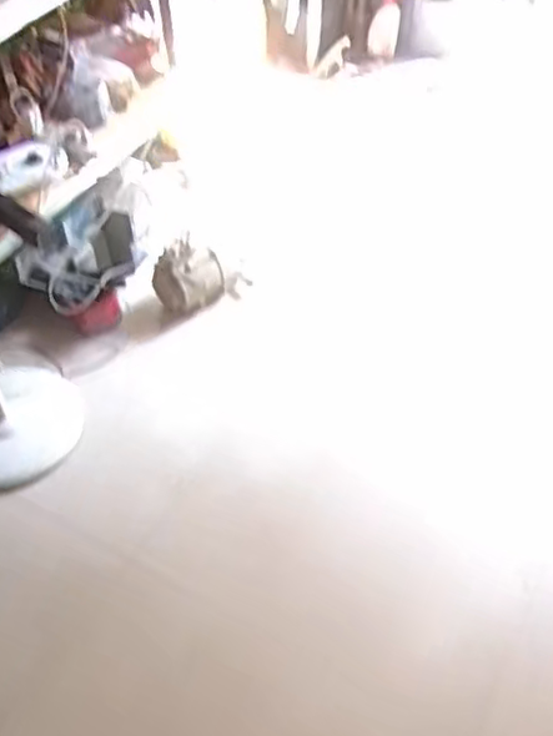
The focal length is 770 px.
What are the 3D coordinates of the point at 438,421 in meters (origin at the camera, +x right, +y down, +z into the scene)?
(0.435, 0.149, 2.100)

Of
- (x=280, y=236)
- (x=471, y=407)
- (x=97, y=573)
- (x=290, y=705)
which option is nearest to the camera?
(x=290, y=705)

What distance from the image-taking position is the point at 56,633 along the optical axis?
5.486 feet

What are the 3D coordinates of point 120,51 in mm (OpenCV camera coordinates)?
(-402, -799, 2034)

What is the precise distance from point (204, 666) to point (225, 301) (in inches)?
39.37

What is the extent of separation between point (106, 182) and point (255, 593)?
1156 millimetres

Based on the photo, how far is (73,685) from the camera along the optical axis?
63.24 inches

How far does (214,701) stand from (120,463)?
2.010 feet

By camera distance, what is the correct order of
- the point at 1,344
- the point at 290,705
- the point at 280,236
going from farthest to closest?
the point at 280,236 > the point at 1,344 > the point at 290,705

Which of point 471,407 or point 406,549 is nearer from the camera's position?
point 406,549

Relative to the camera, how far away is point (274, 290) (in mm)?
2231

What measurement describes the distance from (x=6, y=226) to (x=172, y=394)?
0.575 meters

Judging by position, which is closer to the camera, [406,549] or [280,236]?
[406,549]

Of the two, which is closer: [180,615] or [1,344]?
[180,615]

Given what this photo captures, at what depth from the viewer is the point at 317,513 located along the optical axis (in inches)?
71.58

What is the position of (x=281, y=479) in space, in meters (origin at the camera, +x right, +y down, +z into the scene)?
(0.011, 0.280, 1.882)

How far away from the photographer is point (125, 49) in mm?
2041

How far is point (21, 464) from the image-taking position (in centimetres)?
182.8

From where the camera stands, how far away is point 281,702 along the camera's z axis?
1.584m

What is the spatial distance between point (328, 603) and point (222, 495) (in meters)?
0.357

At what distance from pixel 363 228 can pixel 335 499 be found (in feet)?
3.995

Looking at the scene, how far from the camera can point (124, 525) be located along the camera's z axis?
1.796 meters

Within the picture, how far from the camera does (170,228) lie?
7.538ft
